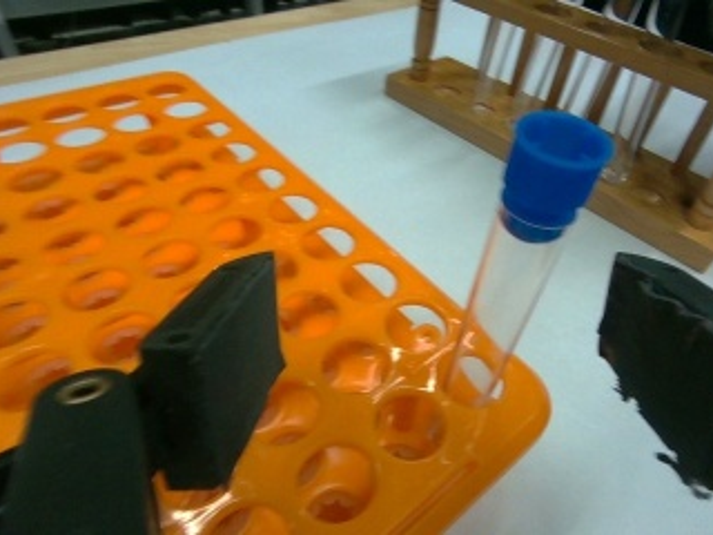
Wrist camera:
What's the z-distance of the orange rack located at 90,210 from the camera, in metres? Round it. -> 0.18 metres
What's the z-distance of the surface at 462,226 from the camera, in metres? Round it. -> 0.25 metres
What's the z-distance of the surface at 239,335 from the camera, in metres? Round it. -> 0.08 metres
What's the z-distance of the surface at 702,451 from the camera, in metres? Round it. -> 0.07 metres
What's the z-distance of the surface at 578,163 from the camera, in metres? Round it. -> 0.07 metres
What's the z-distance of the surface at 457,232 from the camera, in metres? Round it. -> 0.25 metres
